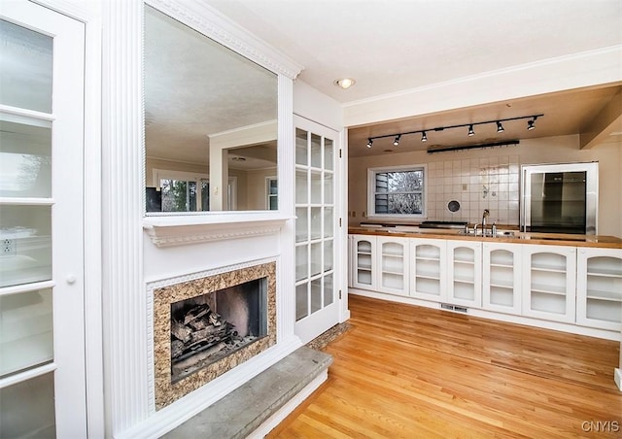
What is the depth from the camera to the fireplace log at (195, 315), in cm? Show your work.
Edges: (183, 323), (210, 307)
Actual size across the line of sight ≈ 19.3 cm
Size in the image = √((210 − 183)² + (323 − 307)²) = 31 px
Focal length ≈ 300 px
Depth = focal length × actual size / size in the image = 300 × 19.3 / 31 = 186.8 cm
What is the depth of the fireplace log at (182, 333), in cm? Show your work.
Edges: (171, 327), (190, 337)
Actual size across the line of sight ≈ 12.9 cm
Size in the image = √((190 − 171)² + (337 − 327)²) = 21 px
Depth = focal length × actual size / size in the image = 300 × 12.9 / 21 = 184.3 cm
